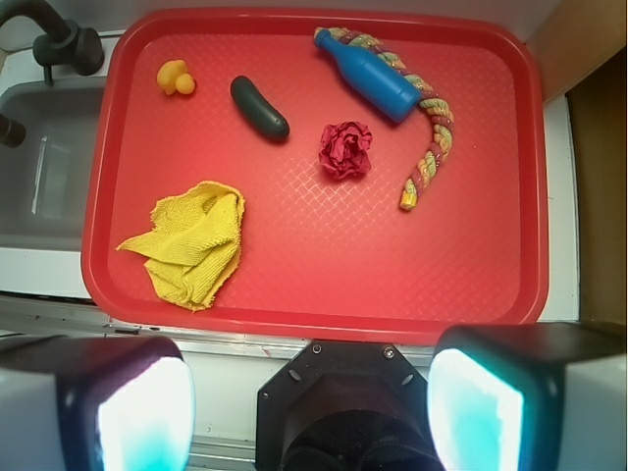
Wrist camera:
the spot at (17, 192) depth value: 31.6 cm
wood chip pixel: Can't see any wood chip
distance the spot at (150, 70) to the spot at (535, 56): 38.6 cm
yellow duck (x, y): (176, 78)
